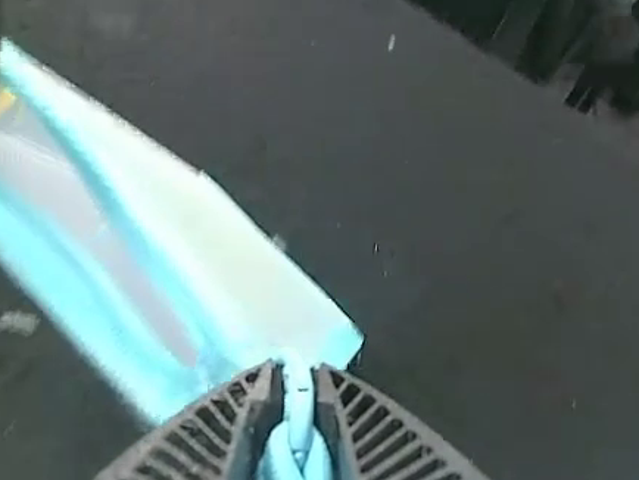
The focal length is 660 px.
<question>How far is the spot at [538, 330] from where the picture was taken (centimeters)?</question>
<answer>34.0 cm.</answer>
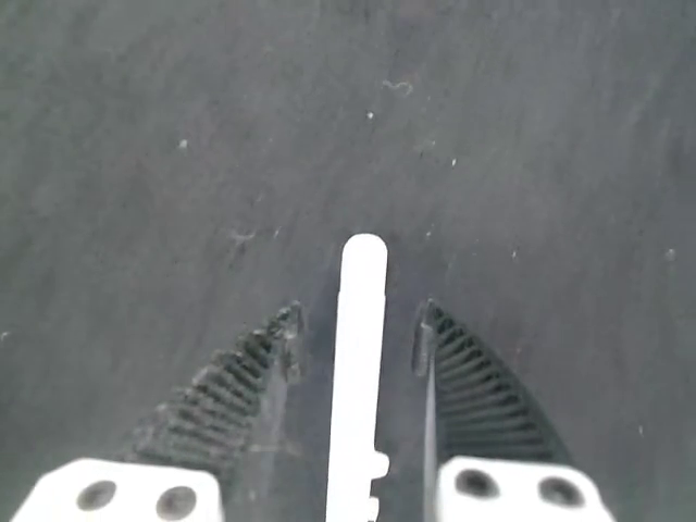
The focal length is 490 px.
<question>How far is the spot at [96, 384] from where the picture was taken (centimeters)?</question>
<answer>13.5 cm.</answer>
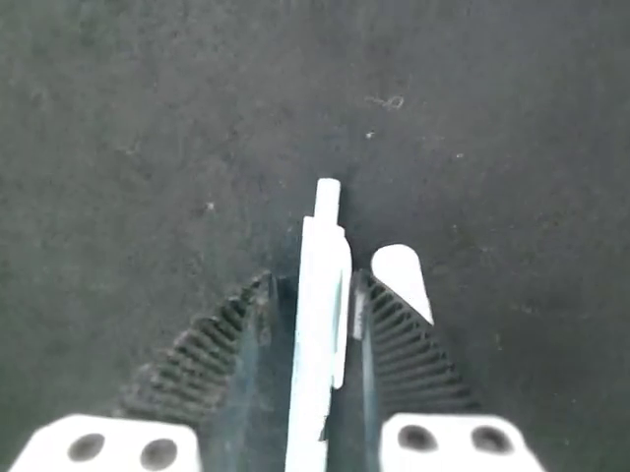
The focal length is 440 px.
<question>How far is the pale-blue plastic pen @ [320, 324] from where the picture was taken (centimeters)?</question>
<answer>12.1 cm.</answer>
